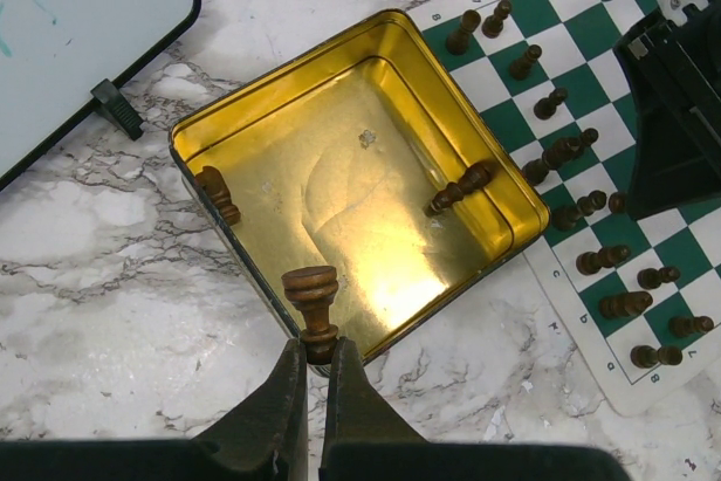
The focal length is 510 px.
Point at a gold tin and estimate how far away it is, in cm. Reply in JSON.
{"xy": [335, 143], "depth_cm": 34.8}
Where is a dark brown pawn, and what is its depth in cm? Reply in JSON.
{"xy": [308, 283], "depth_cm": 13.7}
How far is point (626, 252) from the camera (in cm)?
32.6
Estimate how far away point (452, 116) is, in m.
0.332
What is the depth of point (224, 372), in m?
0.315
